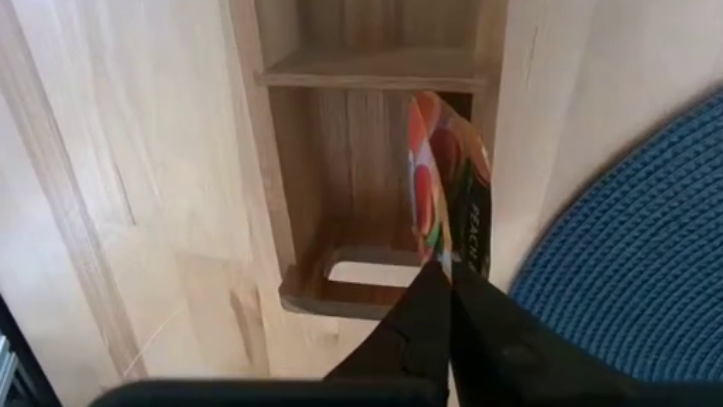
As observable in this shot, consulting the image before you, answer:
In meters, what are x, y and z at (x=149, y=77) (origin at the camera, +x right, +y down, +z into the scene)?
(-0.093, -0.055, 0.208)

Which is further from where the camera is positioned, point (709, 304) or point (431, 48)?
point (709, 304)

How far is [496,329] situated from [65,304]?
325 millimetres

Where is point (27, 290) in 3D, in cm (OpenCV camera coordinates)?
(-21.7, 5.7, 30.9)

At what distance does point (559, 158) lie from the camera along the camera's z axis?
0.607 ft

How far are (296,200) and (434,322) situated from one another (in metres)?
0.107

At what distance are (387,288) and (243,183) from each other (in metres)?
0.094

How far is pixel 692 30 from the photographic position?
151 mm

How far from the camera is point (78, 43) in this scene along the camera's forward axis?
0.676 feet

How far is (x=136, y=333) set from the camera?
0.310m

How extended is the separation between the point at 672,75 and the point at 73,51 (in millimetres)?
246

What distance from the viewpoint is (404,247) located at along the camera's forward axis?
20.9 cm

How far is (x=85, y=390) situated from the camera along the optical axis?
0.363 m

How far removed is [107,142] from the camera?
0.231 metres

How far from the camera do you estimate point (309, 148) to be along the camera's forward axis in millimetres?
180

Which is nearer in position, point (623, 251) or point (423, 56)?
point (423, 56)

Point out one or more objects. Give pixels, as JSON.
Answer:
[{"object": "orange tea packet", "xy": [445, 200]}]

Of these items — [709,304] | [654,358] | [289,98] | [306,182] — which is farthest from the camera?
[654,358]
